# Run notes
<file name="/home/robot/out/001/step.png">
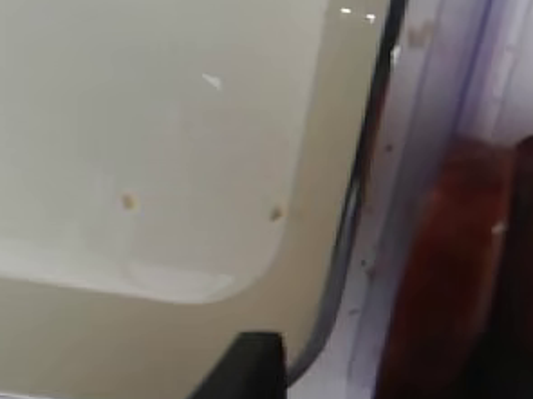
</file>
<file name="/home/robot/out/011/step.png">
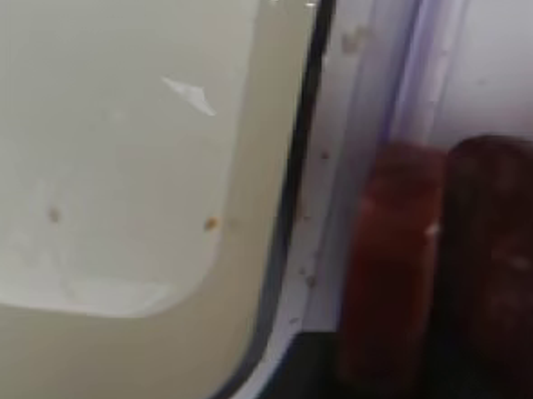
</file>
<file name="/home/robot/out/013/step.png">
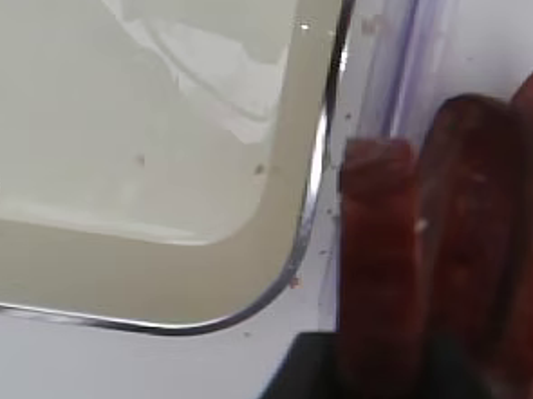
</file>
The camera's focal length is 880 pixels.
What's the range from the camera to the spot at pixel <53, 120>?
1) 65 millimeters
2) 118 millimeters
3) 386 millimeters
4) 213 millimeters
4)
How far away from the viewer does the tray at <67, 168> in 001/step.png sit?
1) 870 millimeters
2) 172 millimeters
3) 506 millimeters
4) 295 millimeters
2)
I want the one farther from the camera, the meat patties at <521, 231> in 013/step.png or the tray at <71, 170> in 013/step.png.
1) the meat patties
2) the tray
2)
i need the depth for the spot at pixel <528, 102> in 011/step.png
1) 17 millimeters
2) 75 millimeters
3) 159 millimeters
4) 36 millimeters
3)
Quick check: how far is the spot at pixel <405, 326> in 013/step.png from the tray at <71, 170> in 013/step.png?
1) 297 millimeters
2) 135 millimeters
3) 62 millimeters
2)
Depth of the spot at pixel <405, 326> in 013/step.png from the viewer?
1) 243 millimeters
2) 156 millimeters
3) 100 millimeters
3)
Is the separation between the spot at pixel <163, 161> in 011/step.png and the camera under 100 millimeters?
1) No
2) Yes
1)
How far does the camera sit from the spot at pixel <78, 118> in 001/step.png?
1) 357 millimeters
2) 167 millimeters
2)
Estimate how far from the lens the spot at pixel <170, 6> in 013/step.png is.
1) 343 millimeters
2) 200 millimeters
2)
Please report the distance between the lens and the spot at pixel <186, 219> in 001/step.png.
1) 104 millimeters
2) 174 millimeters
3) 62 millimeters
2)
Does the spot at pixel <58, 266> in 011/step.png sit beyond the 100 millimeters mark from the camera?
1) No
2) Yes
2)
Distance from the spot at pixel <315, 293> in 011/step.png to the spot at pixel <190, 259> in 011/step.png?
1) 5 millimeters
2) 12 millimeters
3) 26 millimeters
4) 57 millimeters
3)
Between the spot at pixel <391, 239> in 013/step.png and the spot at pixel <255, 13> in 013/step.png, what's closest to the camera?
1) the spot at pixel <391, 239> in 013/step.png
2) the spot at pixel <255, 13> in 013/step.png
1)
